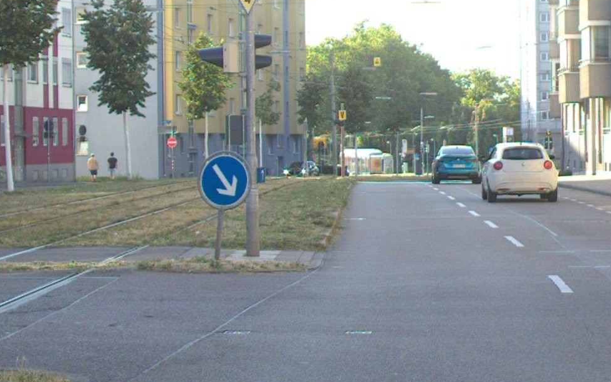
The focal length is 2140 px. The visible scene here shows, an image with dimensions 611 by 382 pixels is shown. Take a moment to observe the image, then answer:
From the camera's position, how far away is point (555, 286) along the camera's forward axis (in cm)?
2194

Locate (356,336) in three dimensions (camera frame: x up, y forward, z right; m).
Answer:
(-1.10, 16.25, 0.39)

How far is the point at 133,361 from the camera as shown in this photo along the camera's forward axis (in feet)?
46.7

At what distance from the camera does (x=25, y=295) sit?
2031 cm

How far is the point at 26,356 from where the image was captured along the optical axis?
14.5m

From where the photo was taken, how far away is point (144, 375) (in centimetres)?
1341

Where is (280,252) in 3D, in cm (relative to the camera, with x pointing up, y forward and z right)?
(-81, 2838, -32)

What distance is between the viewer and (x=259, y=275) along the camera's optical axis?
23.6 metres

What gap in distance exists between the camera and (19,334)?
16199 mm

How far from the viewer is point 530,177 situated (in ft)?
166

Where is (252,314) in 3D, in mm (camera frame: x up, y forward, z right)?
(-1045, 18225, -452)

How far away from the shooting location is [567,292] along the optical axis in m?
20.9
